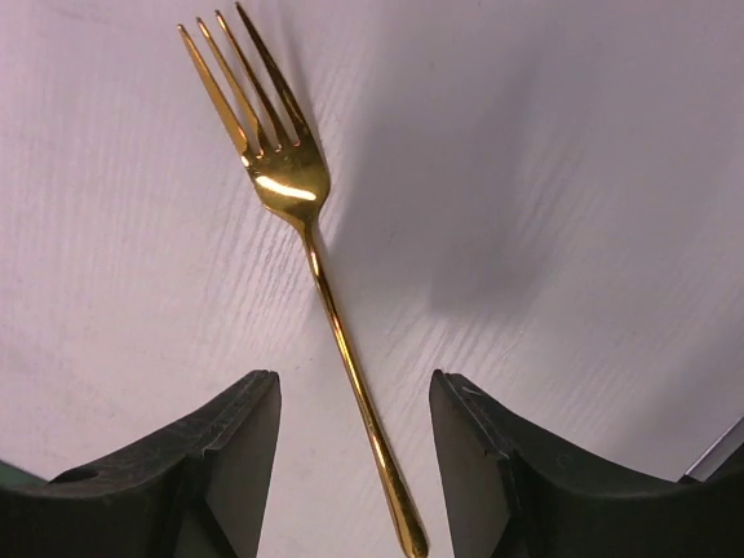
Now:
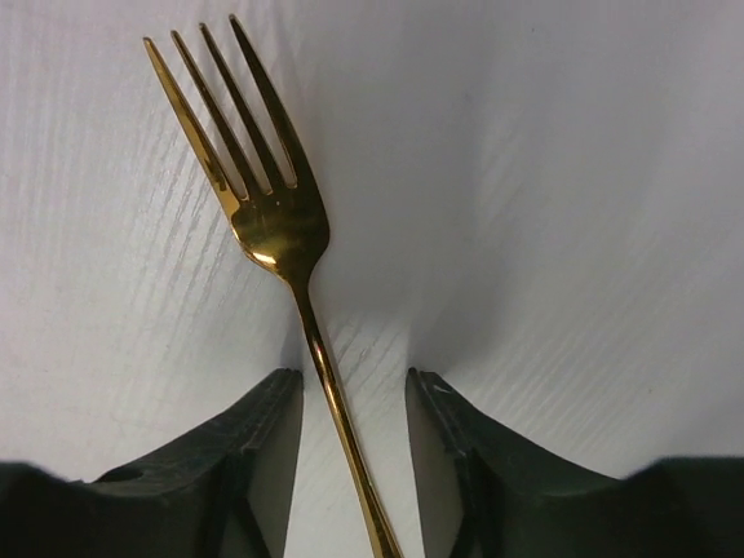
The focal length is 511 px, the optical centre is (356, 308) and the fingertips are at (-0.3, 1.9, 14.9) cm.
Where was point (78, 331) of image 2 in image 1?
[137, 277]
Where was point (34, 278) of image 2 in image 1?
[106, 231]
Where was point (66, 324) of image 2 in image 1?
[128, 271]
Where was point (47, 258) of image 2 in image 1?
[115, 214]
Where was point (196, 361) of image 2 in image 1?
[227, 305]
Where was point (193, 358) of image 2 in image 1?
[224, 302]
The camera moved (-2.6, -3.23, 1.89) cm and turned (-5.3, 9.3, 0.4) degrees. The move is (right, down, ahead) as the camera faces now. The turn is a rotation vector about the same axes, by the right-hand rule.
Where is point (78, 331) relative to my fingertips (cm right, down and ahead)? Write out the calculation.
In image 1: (137, 277)
Lens distortion: small
Without the rotation = (137, 277) rotated by (5.3, -9.3, -0.4) degrees = (27, 226)
Disparity in y = 226 - 331 = -105 px
Pixels from centre = 226 - 308 = -82 px
Depth = (focal length × move down - pixels from centre × move ahead) / disparity = (511 × (-3.23) - (-82) × 1.89) / (-105) = (-1650.53 - (-154.98)) / (-105) = -1495.55 / (-105) = 14.2 cm
Right of the camera = (x - centre x) × depth / focal length = (78 - 356) × 14.2 / 511 = -7.7 cm
Down from the camera = (y - centre y) × depth / focal length = (331 - 308) × 14.2 / 511 = 0.6 cm
From the fingertips = (right, down, depth) - fingertips = (-7.7, 0.6, 14.2) - (-0.3, 1.9, 14.9) = (-7.4, -1.3, -0.7) cm
Between the fingers? no
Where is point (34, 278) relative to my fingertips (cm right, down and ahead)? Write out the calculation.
In image 1: (106, 231)
Lens distortion: small
Without the rotation = (106, 231) rotated by (5.3, -9.3, -0.4) degrees = (-14, 173)
Disparity in y = 173 - 278 = -105 px
Pixels from centre = 173 - 308 = -135 px
Depth = (focal length × move down - pixels from centre × move ahead) / disparity = (511 × (-3.23) - (-135) × 1.89) / (-105) = (-1650.53 - (-255.15)) / (-105) = -1395.38 / (-105) = 13.3 cm
Right of the camera = (x - centre x) × depth / focal length = (34 - 356) × 13.3 / 511 = -8.4 cm
Down from the camera = (y - centre y) × depth / focal length = (278 - 308) × 13.3 / 511 = -0.8 cm
From the fingertips = (right, down, depth) - fingertips = (-8.4, -0.8, 13.3) - (-0.3, 1.9, 14.9) = (-8.1, -2.7, -1.6) cm
Between the fingers? no
